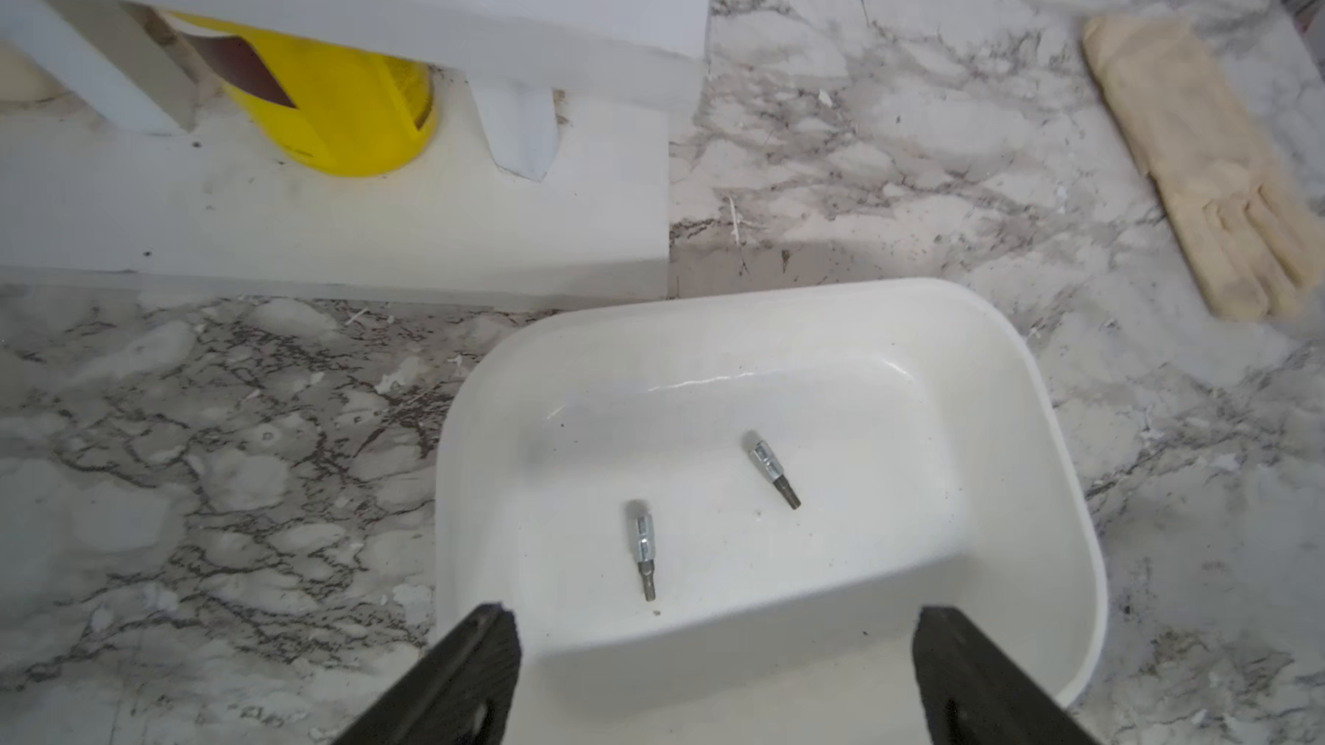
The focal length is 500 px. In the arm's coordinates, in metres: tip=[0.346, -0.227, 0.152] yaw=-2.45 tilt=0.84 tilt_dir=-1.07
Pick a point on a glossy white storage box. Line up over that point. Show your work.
Glossy white storage box: at (743, 679)
Where the gripper would land: (647, 580)
Offset right in the picture ≈ 0.044 m
Offset up in the picture ≈ -0.038 m
Picture right, in the arm's axes = (cos(yaw), sin(yaw)) = (cos(-2.45), sin(-2.45)) = (-0.770, -0.638)
Picture up, in the arm's axes = (-sin(yaw), cos(yaw)) = (0.638, -0.770)
Move = offset right × picture right + offset up × picture up = 0.044 × (-0.770, -0.638) + (-0.038) × (0.638, -0.770) = (-0.058, 0.001) m
Target = tip + move = (0.346, -0.227) + (-0.058, 0.001) = (0.288, -0.226) m
Length of the move = √((-0.058)² + 0.001²) = 0.058 m
Lined up before the move (within 0.02 m)? 0.058 ≥ 0.02, so no
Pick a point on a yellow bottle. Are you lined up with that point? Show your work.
Yellow bottle: at (346, 105)
Where the gripper would land: (647, 580)
Offset right in the picture ≈ -0.129 m
Offset up in the picture ≈ 0.164 m
Picture right, in the arm's axes = (cos(yaw), sin(yaw)) = (cos(-2.45), sin(-2.45)) = (-0.770, -0.638)
Picture up, in the arm's axes = (-sin(yaw), cos(yaw)) = (0.638, -0.770)
Move = offset right × picture right + offset up × picture up = -0.129 × (-0.770, -0.638) + 0.164 × (0.638, -0.770) = (0.204, -0.044) m
Target = tip + move = (0.346, -0.227) + (0.204, -0.044) = (0.550, -0.271) m
Length of the move = √(0.204² + (-0.044)²) = 0.209 m
Lined up (within 0.02 m)? 0.209 ≥ 0.02, so no
